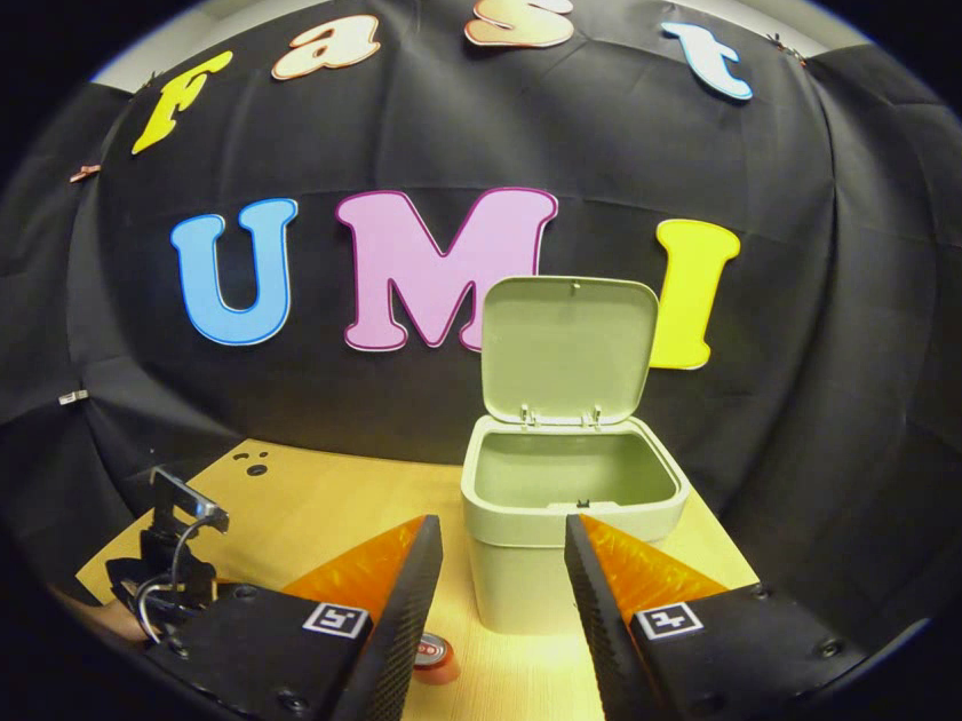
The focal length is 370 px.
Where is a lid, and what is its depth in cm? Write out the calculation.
Pixel: (566, 322)
Endpoints: (481, 347), (649, 353)
Apparent size = √((649 - 481)² + (353 - 347)²) = 168 px
Real size ≈ 19.3 cm
Distance = focal length · real size / apparent size = 370 · 19.3 / 168 = 42.5 cm
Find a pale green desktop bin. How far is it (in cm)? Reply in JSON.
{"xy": [566, 457], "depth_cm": 47.6}
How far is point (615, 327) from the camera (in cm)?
38.9
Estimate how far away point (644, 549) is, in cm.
10.7
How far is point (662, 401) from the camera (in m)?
0.655
